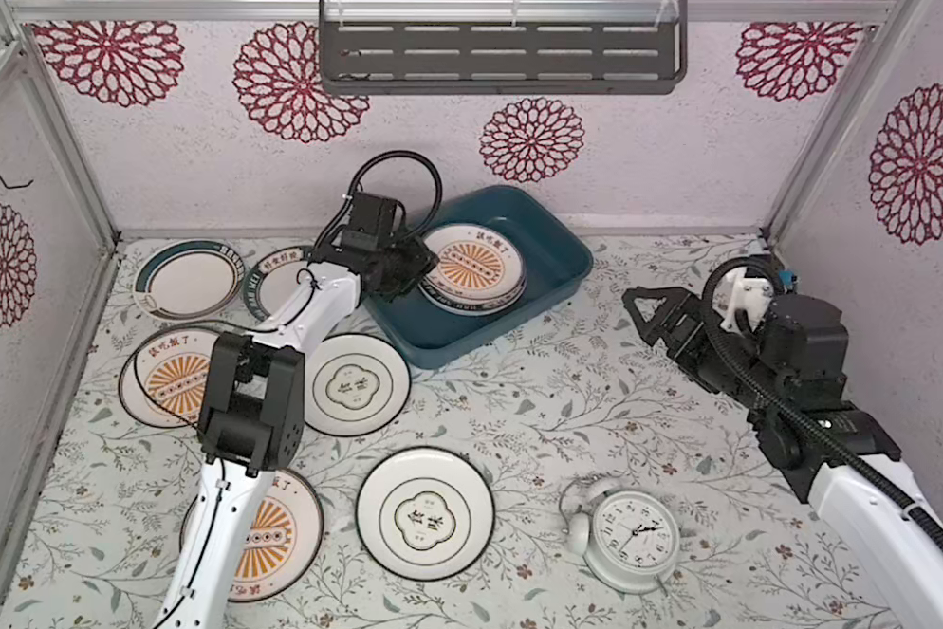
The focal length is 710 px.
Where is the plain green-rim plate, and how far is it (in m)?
(183, 277), 1.178 m
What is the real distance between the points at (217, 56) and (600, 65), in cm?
54.6
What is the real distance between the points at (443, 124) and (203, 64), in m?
0.376
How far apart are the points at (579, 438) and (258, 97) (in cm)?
69.7
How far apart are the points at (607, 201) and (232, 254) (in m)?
0.670
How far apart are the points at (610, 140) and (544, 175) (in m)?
0.123
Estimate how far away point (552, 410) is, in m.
1.022
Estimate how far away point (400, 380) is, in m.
1.041
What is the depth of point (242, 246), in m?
1.234
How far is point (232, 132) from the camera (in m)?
1.131
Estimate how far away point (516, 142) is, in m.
1.166
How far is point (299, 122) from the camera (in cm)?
112.3
